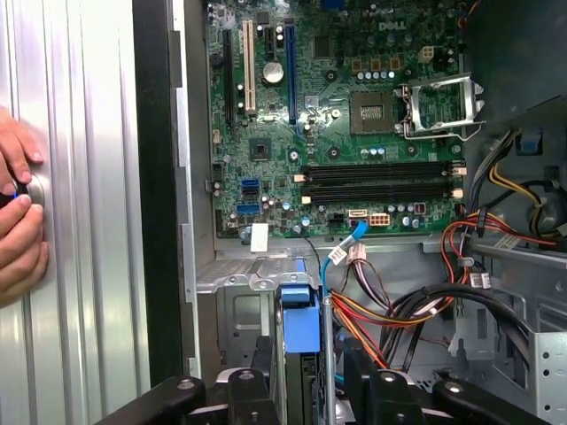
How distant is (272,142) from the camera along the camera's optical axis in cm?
34.3

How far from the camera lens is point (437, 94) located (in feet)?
1.10

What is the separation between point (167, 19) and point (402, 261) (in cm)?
28.9

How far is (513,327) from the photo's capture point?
0.808 feet

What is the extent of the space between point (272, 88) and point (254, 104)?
0.03 m

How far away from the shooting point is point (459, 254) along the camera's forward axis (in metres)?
0.32

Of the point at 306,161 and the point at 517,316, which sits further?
the point at 306,161

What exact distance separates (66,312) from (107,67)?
0.26 meters

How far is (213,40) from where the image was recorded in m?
0.34

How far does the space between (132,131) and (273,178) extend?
6.24 inches

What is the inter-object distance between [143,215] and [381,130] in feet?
0.79

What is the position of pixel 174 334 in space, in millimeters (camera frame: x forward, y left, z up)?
(192, 60, -64)

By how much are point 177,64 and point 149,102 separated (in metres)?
0.03

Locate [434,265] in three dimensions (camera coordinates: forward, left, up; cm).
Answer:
(35.2, -15.2, -4.8)

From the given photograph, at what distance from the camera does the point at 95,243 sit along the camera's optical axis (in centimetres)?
36.9

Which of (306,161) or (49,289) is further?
(49,289)

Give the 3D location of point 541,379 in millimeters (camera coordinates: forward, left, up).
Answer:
(197, -147, -92)

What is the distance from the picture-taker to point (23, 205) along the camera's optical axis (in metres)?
0.34

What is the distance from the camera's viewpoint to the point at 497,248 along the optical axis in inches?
11.07

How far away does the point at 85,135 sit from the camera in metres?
0.37

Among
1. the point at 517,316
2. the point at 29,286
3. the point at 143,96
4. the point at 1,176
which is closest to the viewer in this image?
the point at 143,96

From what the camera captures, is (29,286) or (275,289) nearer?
(275,289)

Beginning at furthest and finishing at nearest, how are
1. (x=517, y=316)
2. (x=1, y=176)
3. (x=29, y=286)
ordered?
(x=29, y=286), (x=1, y=176), (x=517, y=316)
